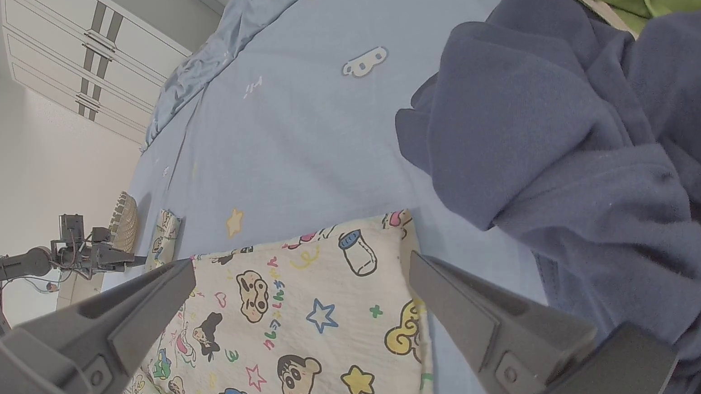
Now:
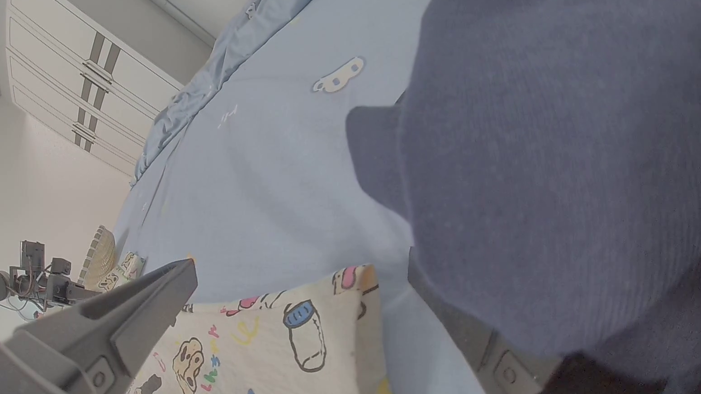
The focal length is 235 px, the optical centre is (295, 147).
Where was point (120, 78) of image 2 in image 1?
[123, 46]
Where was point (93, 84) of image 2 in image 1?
[96, 53]
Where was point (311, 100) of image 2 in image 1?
[341, 81]
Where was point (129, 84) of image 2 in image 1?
[133, 52]
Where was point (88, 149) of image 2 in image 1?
[93, 118]
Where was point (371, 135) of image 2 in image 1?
[409, 129]
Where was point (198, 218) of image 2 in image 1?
[240, 178]
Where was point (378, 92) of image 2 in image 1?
[401, 81]
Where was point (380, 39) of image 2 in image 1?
[400, 33]
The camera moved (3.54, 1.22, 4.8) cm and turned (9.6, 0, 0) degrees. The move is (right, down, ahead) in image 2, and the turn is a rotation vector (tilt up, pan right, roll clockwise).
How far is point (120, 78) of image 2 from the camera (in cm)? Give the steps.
Same point in image 1: (123, 46)
Lens distortion: too large to triangulate
Depth ≈ 124.2 cm
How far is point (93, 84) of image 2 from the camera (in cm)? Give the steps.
Same point in image 1: (96, 53)
Lens distortion: too large to triangulate
Depth ≈ 126.3 cm
